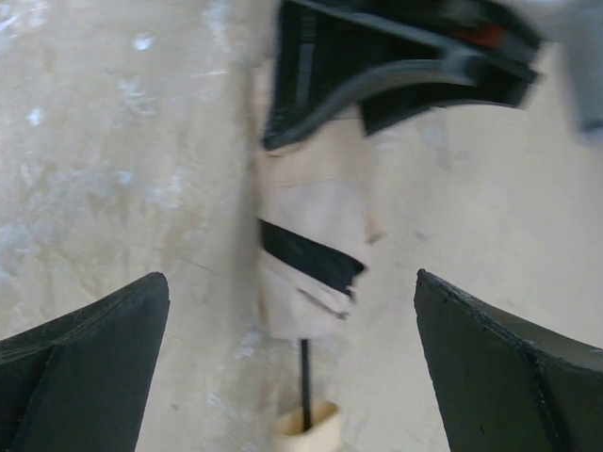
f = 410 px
Of point 73,309 and point 495,299, the camera is farther from point 495,299.
Compared with point 57,350, point 406,333 is farther from the lens by 24 centimetres.
Seen from the camera, point 44,121 lies at a depth of 22 centimetres.
The straight-line distance between point 495,299 and point 21,30 is 38 centimetres.
Measured from the camera, point 21,30 is 21 centimetres away.
Seen from the camera, point 581,195 lies at a depth of 38 centimetres.
